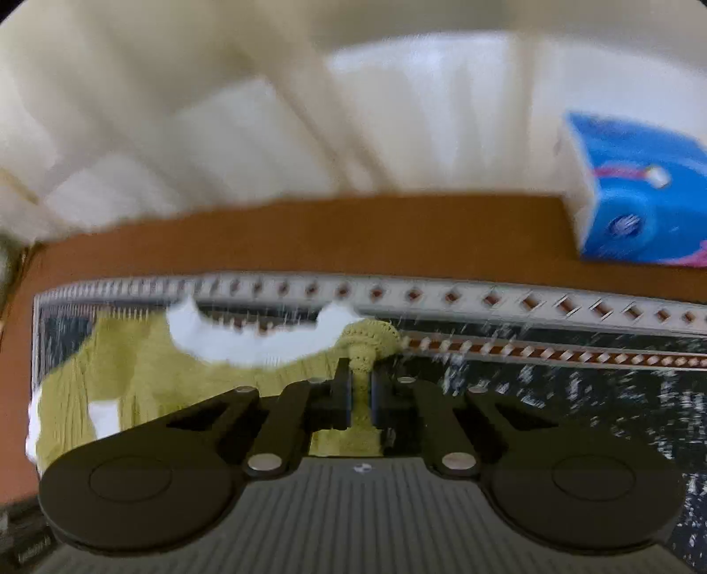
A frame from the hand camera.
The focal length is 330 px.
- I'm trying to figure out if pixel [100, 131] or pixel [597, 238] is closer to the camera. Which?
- Pixel [597, 238] sits closer.
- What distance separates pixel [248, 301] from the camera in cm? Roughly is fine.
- I'd say 22 cm.
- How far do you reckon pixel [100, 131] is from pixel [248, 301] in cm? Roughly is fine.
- About 25 cm.
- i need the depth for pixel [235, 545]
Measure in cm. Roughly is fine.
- It's roughly 4 cm from the lens.
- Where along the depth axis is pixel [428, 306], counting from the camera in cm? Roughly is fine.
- I'd say 18 cm.
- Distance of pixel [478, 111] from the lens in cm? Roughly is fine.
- Its depth is about 18 cm.
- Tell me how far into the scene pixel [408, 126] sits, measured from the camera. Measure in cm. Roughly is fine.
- Close to 21 cm.
